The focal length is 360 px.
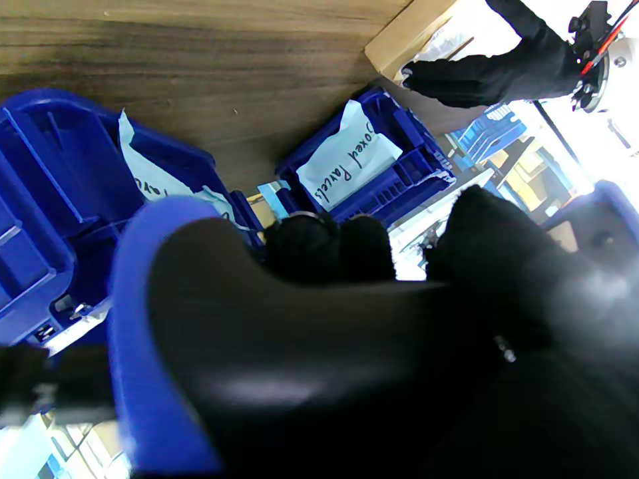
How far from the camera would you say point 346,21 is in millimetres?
344

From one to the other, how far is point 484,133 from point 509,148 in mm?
89

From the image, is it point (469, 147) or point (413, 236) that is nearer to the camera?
point (413, 236)

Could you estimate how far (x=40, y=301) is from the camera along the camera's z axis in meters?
0.19

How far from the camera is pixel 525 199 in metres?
1.01

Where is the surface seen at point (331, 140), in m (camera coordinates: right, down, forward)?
(0.018, -0.131, 0.477)

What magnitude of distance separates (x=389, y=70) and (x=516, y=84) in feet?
0.46

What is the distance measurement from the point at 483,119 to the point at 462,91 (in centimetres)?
75.7

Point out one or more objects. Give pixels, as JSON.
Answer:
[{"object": "scanner", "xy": [322, 346]}]

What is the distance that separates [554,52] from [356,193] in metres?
0.27

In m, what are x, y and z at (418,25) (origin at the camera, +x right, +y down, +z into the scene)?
(0.105, -0.227, 0.372)

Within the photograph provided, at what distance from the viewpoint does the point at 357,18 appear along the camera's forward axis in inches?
13.72

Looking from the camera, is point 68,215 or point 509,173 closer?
point 68,215

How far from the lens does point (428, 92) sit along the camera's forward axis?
41.4 centimetres

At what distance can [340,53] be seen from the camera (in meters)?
0.38

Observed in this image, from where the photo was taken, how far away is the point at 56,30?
0.705ft

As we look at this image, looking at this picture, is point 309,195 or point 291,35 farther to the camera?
point 309,195

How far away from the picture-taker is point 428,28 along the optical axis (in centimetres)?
37.4
